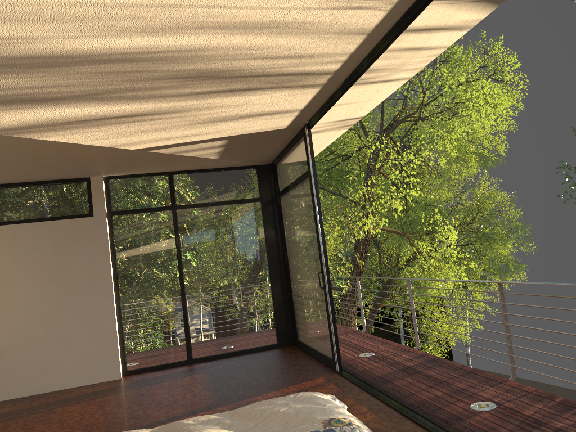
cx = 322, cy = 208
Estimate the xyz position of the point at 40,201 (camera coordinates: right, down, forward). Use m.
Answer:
(-3.42, -0.08, 6.01)

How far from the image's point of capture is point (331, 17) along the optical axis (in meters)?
2.62

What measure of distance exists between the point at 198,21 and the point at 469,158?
14204mm

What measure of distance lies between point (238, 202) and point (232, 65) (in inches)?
155

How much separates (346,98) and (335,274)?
1410 inches

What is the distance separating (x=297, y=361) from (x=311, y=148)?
2.40m

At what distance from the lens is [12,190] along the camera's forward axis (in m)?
5.95

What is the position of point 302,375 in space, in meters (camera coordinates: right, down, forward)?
(-0.21, 1.66, 4.96)

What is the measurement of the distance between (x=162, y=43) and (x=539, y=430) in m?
2.93

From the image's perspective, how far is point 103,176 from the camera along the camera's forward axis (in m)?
6.25

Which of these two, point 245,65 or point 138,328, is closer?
point 245,65

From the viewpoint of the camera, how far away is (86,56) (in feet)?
7.50

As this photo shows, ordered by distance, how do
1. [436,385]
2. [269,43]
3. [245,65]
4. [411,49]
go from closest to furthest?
[269,43], [245,65], [411,49], [436,385]

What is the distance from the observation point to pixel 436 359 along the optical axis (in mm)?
4853

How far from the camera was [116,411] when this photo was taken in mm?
4518

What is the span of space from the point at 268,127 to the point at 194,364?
3334 millimetres

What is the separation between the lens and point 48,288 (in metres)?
5.85

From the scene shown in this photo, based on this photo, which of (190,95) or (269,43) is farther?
(190,95)

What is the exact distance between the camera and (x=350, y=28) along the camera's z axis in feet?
9.36

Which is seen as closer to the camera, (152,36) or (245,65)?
(152,36)

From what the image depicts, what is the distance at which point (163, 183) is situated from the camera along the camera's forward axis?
6467 mm

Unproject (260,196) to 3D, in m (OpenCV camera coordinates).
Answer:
(-0.86, -0.16, 6.81)

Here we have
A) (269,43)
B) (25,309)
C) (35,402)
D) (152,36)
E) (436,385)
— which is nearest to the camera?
(152,36)
